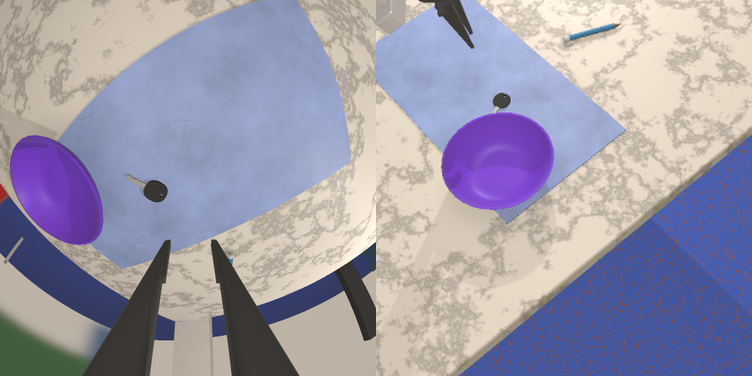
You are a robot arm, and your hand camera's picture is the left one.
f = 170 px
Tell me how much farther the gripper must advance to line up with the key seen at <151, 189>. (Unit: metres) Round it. The approach-axis offset between the TCP and the key seen at <151, 189> is 0.09 metres.
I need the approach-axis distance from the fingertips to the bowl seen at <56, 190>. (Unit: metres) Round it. The along-axis distance from the fingertips to the bowl seen at <56, 190> works out to 0.09 metres.
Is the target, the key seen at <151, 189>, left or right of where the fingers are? The key seen at <151, 189> lies to the gripper's left.
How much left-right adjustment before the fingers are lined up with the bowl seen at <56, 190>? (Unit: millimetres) The left/right displacement of the bowl seen at <56, 190> relative to the tool tip is 182 millimetres to the left.
